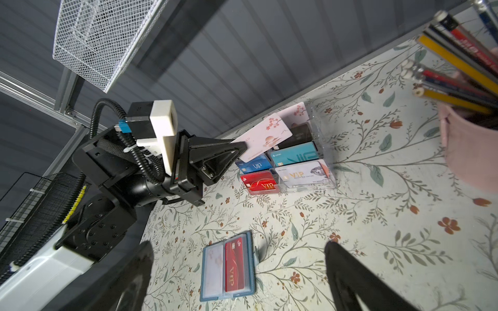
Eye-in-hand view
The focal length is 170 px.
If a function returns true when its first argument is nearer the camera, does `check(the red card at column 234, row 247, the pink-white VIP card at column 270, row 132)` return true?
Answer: no
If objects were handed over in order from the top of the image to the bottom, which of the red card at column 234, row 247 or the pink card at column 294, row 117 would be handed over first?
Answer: the pink card
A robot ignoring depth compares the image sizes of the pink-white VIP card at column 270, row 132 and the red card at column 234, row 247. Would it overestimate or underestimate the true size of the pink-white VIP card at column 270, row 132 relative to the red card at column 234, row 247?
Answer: overestimate
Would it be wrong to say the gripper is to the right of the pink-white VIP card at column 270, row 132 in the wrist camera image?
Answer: yes
